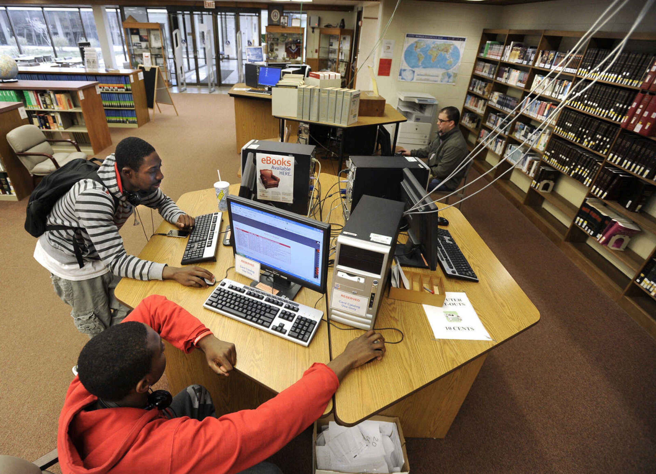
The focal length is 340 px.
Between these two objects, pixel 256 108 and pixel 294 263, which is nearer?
pixel 294 263

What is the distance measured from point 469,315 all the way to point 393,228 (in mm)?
588

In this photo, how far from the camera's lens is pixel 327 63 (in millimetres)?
9133

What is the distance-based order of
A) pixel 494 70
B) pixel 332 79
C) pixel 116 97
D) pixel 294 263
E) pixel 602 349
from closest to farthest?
pixel 294 263 → pixel 602 349 → pixel 332 79 → pixel 494 70 → pixel 116 97

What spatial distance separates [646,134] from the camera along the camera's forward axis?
8.82ft

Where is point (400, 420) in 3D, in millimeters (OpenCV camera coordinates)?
(371, 939, 1742)

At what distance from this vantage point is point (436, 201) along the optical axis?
165 cm

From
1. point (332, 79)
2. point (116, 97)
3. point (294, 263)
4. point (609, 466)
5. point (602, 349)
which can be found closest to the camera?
point (294, 263)

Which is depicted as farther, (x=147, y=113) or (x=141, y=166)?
(x=147, y=113)

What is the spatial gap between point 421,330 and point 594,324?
2.11 metres

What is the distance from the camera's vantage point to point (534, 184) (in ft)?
13.5

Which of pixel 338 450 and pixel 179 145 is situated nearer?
pixel 338 450

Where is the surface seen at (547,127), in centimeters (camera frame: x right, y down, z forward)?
(270, -135, 418)

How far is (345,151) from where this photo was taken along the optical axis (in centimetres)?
388

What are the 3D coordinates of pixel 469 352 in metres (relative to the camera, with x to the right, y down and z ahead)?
(0.56, 0.46, 1.34)

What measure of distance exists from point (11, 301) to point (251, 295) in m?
2.31

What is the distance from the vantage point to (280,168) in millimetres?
1969

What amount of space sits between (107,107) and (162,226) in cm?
572

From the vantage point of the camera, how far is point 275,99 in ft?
11.5

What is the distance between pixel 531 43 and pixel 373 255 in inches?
206

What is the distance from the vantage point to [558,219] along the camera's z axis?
12.9ft

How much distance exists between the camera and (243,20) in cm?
893

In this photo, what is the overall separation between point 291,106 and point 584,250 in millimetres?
3326
